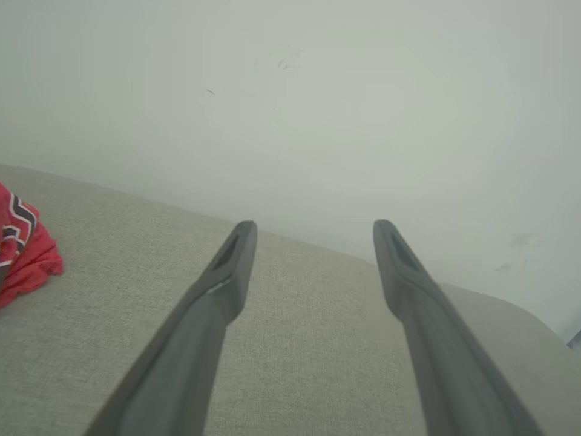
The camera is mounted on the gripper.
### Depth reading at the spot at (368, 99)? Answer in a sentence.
The depth is 55.1cm.

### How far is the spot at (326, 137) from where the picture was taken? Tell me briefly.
Somewhere near 58.0cm.

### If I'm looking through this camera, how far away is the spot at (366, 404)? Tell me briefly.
Depth: 26.8cm.

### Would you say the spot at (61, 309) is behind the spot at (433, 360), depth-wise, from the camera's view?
yes

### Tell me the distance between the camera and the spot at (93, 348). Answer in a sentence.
I'd say 23.9cm.

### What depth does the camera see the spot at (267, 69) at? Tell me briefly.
About 52.3cm.

